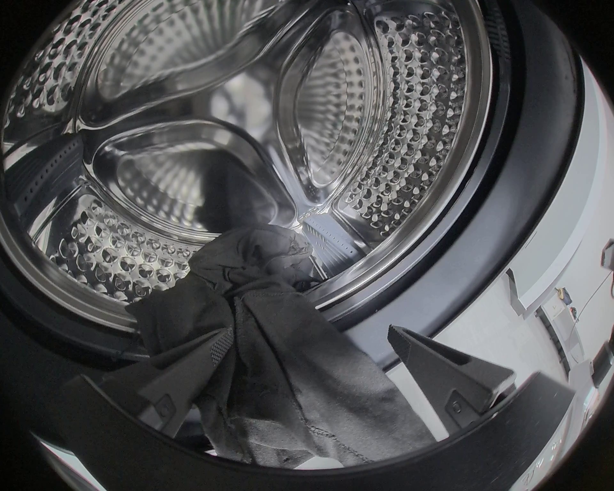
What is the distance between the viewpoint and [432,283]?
119 millimetres

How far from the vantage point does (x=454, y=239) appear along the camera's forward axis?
0.116 metres

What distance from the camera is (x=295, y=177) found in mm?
284

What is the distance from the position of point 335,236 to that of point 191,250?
0.245 metres

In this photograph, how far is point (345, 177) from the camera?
344 millimetres

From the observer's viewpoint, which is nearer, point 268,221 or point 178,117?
point 178,117

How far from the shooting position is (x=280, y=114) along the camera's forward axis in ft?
0.629

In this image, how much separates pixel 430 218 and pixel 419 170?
0.150 metres

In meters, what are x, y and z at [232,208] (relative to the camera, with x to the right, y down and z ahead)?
(-0.133, -0.065, 0.276)

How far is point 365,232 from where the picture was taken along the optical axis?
30.1 centimetres

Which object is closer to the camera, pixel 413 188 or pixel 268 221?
pixel 413 188

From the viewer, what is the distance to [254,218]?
0.315 meters

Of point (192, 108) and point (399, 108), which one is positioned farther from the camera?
point (399, 108)

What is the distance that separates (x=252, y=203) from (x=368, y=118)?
0.929ft

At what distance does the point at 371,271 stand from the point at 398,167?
0.220 m

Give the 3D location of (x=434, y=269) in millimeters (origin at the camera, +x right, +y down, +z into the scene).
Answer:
(111, 21, 123)

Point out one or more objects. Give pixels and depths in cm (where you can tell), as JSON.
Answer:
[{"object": "dark garment", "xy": [275, 359]}, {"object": "drum", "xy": [191, 160], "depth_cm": 19.3}]

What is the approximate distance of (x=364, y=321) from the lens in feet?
0.431
